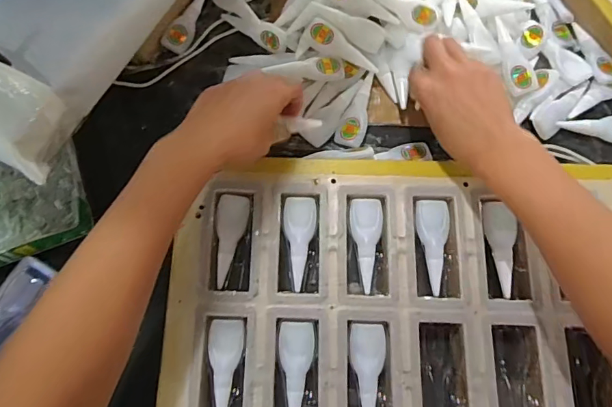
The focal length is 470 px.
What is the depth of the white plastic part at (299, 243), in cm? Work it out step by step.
Edge pixels: (299, 196), (299, 292)
Real span ≈ 8.9 cm
Apparent span = 292 − 196 = 96 px
Depth = focal length × real span / apparent span = 470 × 8.9 / 96 = 43.6 cm
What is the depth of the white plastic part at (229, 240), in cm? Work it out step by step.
Edge pixels: (231, 193), (222, 289)
Real span ≈ 8.9 cm
Apparent span = √((231 − 222)² + (289 − 193)²) = 96 px
Depth = focal length × real span / apparent span = 470 × 8.9 / 96 = 43.6 cm
